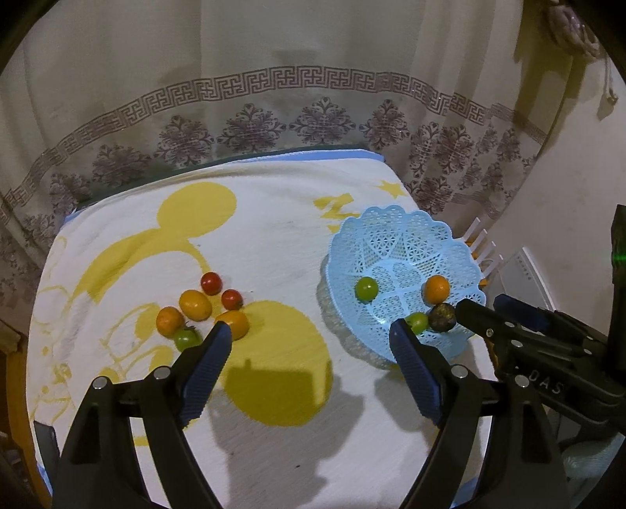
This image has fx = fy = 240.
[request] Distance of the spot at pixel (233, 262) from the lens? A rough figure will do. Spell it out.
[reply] thirty-two centimetres
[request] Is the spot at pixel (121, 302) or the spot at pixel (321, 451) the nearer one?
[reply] the spot at pixel (321, 451)
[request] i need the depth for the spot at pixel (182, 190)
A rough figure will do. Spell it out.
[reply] forty centimetres
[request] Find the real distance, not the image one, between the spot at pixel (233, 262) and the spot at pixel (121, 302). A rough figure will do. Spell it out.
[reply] nineteen centimetres
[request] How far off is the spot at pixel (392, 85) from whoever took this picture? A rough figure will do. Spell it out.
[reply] forty-one centimetres
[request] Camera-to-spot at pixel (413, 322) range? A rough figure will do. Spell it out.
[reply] twenty-six centimetres
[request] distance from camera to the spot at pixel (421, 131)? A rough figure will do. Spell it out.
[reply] forty-three centimetres
